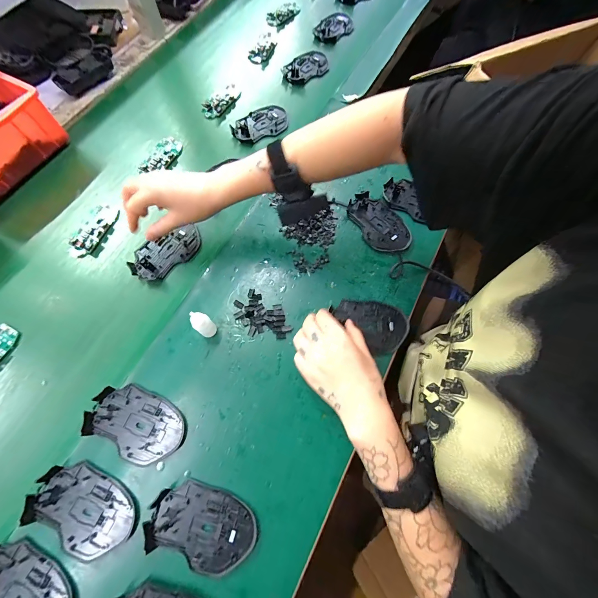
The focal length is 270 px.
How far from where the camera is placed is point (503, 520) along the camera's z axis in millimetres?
191

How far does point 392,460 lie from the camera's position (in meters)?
0.286

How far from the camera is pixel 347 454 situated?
33.3 centimetres

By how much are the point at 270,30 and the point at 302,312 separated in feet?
2.284

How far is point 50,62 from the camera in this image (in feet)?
1.785

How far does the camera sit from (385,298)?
1.332ft

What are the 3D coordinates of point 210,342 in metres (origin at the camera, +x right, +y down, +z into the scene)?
(-0.122, 0.061, 0.380)

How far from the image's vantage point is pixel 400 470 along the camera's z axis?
0.285 metres

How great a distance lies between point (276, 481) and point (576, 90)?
17.11 inches

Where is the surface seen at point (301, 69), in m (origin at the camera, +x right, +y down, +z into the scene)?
(0.005, -0.489, 0.584)

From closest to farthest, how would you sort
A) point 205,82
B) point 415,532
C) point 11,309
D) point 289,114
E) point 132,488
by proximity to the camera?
point 415,532 < point 132,488 < point 11,309 < point 289,114 < point 205,82

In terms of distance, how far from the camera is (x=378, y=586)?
2.009 feet

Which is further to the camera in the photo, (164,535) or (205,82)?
(205,82)

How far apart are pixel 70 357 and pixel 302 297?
0.334 meters

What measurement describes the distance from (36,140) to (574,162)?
2.301ft

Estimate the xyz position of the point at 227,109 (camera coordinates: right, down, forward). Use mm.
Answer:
(-143, -378, 548)

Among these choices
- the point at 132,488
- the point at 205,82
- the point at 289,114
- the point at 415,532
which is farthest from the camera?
the point at 205,82

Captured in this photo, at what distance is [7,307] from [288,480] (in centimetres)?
46.3

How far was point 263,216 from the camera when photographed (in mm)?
446

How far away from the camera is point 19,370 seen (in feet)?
1.216

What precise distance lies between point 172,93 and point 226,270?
49.2 cm

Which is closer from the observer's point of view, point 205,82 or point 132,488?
point 132,488
